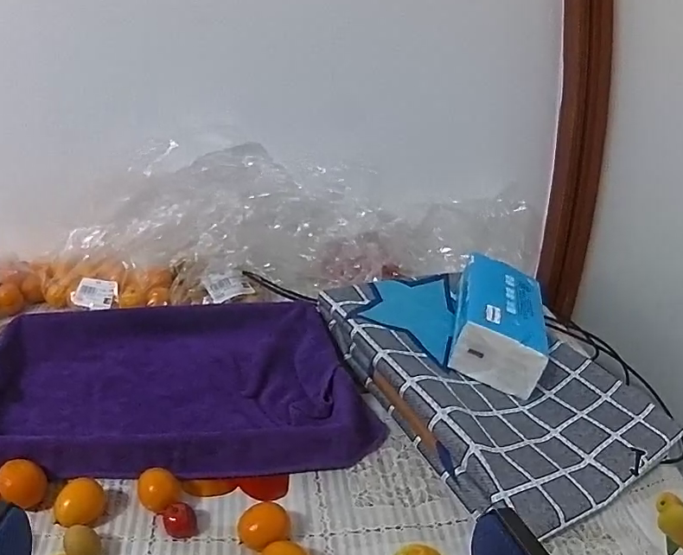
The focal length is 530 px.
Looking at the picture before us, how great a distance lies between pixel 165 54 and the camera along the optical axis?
23.69 inches

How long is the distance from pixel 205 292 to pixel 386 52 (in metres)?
0.385

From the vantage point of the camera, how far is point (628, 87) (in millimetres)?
616

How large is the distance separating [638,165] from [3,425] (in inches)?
31.05

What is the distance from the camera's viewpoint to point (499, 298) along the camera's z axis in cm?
50.7

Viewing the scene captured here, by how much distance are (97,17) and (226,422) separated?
51.6 cm

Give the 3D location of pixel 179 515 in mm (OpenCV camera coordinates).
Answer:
(-106, 159, 319)

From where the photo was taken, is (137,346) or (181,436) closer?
(181,436)

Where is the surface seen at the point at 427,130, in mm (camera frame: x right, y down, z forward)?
(120, -199, 701)

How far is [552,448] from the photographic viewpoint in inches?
16.21

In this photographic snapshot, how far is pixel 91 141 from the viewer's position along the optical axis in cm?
62.1

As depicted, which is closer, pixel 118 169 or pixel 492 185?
pixel 118 169

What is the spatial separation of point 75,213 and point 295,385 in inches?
15.66

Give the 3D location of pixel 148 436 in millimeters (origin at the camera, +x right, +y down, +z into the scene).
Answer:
(-141, 116, 359)

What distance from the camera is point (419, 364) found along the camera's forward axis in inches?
18.40

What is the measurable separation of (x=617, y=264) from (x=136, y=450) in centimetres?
65.1

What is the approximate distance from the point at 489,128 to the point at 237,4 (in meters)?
0.371

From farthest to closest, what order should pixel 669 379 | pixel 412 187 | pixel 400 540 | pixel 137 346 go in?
pixel 412 187, pixel 669 379, pixel 137 346, pixel 400 540

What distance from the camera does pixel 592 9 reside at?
0.618m

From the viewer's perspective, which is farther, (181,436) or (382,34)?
(382,34)

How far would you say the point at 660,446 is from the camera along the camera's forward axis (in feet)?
1.295

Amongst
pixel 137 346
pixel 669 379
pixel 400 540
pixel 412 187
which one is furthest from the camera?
pixel 412 187

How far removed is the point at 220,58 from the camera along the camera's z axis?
0.617 meters
